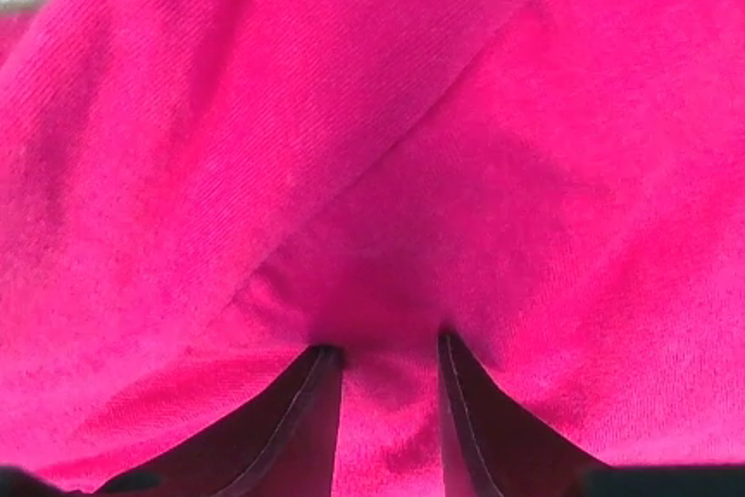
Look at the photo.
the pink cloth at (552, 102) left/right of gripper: right
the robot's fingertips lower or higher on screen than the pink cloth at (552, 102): lower
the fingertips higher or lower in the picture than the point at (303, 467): higher
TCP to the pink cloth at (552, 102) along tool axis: 1.7 cm
